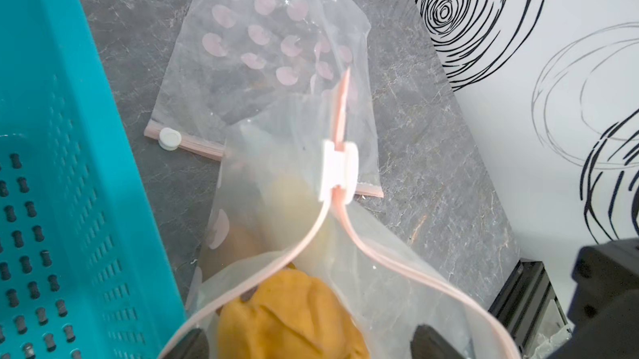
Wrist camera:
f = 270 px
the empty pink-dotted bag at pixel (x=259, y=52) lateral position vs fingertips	left by 0.053 m
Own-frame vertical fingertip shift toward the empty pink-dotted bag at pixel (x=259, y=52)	up
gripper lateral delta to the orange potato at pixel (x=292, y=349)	left by 0.006 m
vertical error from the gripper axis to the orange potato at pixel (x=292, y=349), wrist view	down by 0.009 m
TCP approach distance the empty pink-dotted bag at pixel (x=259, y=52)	0.267 m
